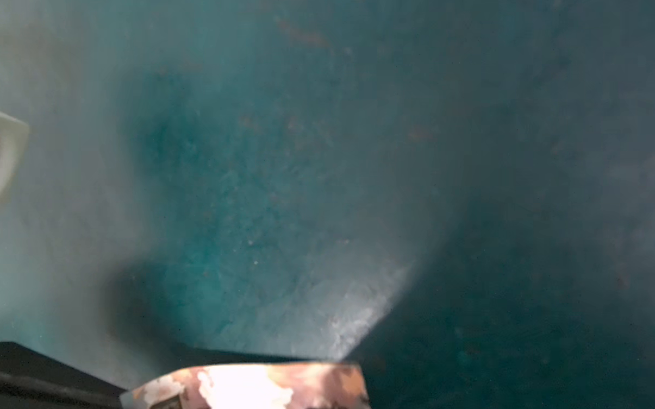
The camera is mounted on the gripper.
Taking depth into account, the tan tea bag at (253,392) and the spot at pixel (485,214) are 7.8 centimetres apart.
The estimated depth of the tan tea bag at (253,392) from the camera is 10.3 centimetres.
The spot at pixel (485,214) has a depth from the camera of 6.9 centimetres.
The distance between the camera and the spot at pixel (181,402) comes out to 11.3 centimetres.
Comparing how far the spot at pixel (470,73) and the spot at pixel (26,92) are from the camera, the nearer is the spot at pixel (470,73).
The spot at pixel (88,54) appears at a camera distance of 11.4 centimetres.
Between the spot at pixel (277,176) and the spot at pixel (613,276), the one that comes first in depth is the spot at pixel (613,276).
